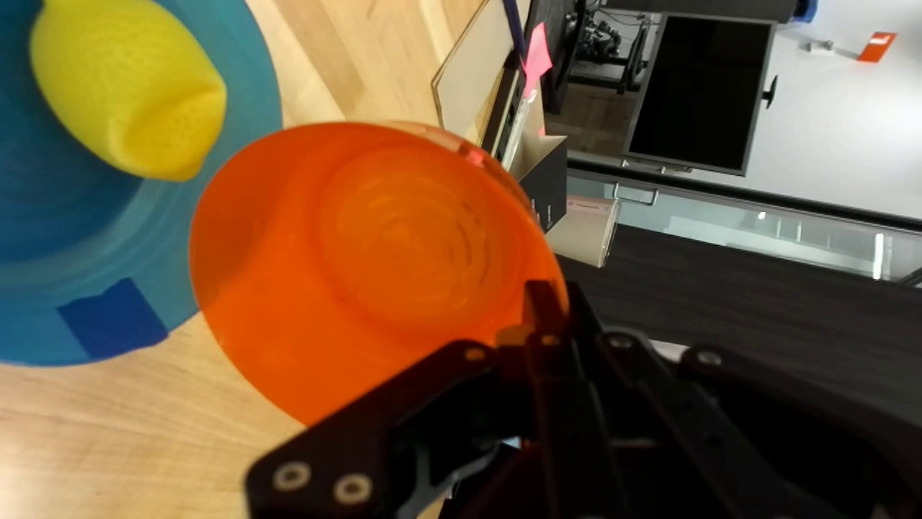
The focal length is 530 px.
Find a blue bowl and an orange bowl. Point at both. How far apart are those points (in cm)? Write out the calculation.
Blue bowl: at (97, 298), depth ≈ 19.3 cm
Orange bowl: at (369, 249), depth ≈ 19.2 cm
Difference across the image ≈ 10.1 cm
Depth difference = 19.3 - 19.2 = 0.1 cm
Straight-line distance = sqrt(difference across the image^2 + depth difference^2) = sqrt(10.1^2 + 0.1^2) = 10.1 cm
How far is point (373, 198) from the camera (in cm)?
18.2
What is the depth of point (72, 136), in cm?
17.3
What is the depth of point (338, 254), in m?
0.193
